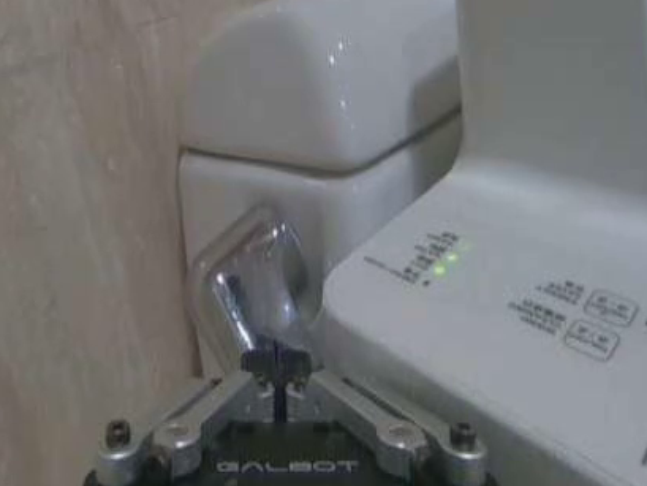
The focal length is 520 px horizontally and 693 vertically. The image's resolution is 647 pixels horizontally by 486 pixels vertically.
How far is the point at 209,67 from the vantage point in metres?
0.338

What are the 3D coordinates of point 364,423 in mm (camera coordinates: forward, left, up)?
(141, -10, -36)

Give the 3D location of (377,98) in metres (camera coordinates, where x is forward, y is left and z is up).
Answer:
(0.296, -0.029, 0.062)

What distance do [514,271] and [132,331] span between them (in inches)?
10.47

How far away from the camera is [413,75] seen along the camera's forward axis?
0.314 m

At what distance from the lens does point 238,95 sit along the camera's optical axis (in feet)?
1.063

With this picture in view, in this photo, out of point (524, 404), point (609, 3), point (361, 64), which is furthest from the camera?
point (361, 64)

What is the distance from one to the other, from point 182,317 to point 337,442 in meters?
0.280

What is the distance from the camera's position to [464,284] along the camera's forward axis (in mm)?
213

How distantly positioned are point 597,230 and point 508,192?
0.039m

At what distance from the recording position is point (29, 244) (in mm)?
317

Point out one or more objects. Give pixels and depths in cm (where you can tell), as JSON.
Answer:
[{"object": "shiny chrome flush lever", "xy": [253, 285]}, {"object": "tank", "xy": [321, 91], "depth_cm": 28.4}]

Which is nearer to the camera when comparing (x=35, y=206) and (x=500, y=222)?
(x=500, y=222)

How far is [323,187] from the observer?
11.70 inches

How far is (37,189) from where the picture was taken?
0.311 m

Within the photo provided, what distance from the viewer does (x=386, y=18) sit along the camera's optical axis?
31.1cm

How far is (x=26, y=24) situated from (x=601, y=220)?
0.324 metres

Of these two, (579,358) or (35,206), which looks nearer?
(579,358)
